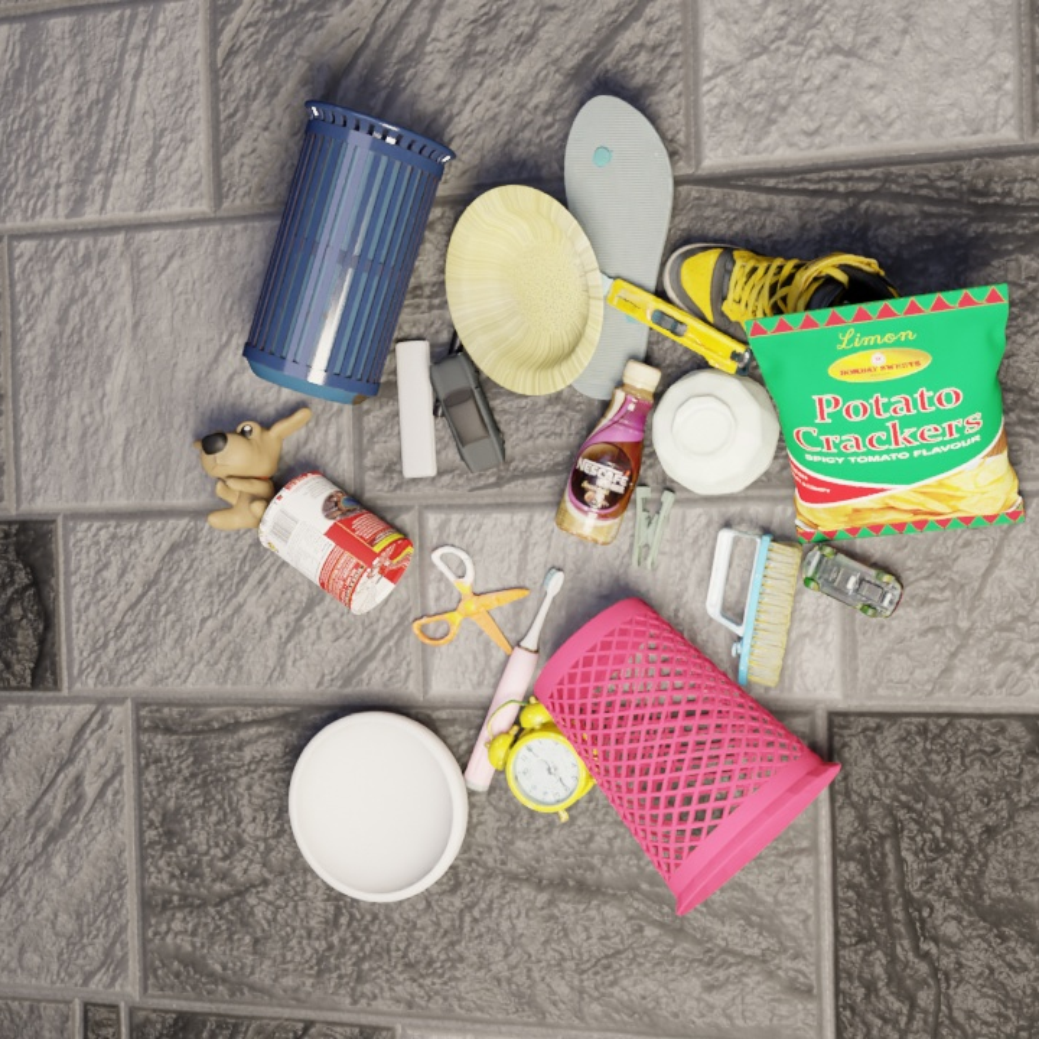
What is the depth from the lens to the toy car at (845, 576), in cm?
115.8
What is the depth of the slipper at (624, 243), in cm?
120.5
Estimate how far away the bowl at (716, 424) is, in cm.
117.5
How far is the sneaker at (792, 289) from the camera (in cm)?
112.7
